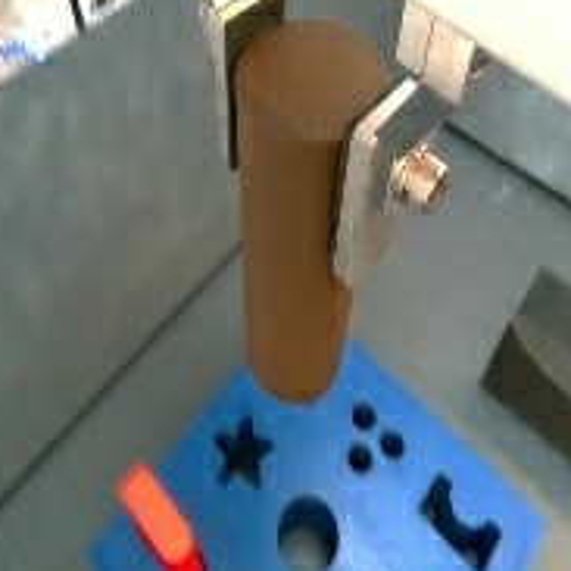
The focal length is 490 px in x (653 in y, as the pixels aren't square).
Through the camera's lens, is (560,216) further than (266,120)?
Yes

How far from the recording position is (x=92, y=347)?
430 mm

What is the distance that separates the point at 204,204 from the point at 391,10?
344mm

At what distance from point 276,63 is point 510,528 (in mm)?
313

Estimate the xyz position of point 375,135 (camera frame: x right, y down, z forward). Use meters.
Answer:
(0.020, -0.025, 0.112)

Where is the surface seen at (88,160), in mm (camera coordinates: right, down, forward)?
(-174, -83, 427)

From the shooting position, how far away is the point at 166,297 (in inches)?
18.63

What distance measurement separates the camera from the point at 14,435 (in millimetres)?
391

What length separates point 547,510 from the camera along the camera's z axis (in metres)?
0.40

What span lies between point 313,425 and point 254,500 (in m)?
0.06

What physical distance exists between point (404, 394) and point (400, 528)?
0.08 meters

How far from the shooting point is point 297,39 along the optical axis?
0.464 feet

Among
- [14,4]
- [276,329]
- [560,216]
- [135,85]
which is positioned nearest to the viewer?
[276,329]

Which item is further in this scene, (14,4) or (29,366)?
(14,4)

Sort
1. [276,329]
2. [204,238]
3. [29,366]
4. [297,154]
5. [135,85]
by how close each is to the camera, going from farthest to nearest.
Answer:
1. [204,238]
2. [135,85]
3. [29,366]
4. [276,329]
5. [297,154]

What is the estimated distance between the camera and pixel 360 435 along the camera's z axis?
0.37 meters

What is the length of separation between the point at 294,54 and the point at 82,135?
342mm

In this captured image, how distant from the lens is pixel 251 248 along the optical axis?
0.510ft

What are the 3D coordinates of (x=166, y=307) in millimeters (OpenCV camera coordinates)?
(-116, 16, 473)

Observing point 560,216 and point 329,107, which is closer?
point 329,107

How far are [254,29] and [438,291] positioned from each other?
1.328 feet

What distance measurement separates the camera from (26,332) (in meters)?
0.40

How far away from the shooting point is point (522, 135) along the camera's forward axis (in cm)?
57.9
